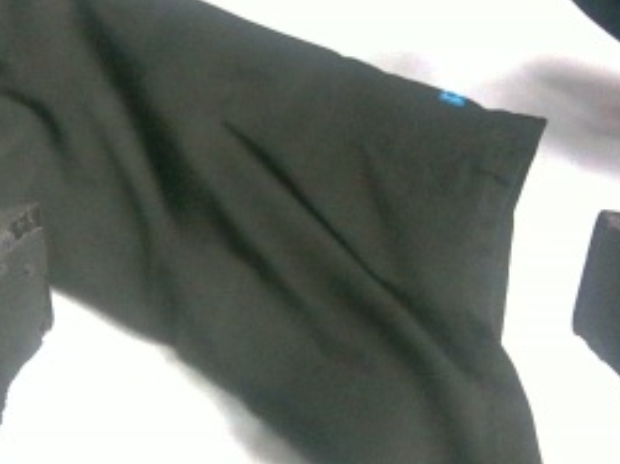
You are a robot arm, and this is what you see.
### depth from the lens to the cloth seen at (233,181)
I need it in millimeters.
233 millimeters

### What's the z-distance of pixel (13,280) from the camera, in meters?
0.074 meters

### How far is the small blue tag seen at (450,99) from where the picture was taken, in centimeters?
28.1 centimeters

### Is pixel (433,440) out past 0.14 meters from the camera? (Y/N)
Y

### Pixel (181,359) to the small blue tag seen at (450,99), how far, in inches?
7.4 inches

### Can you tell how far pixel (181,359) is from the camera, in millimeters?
190 millimeters

